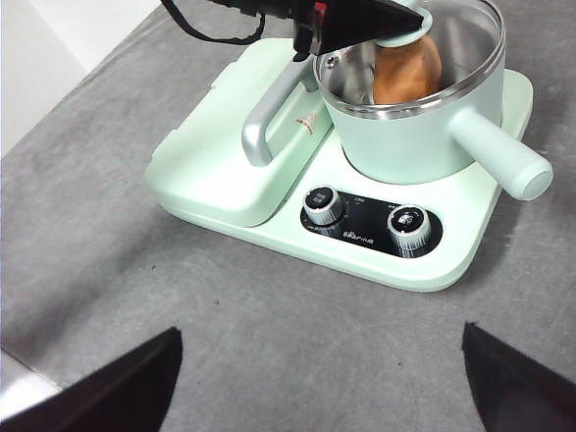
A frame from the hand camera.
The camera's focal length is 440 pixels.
Question: Which gripper-frame move puts the fingers right at the potato at (406, 70)?
Answer: Right 2.7 inches, then up 2.6 inches, then forward 11.2 inches.

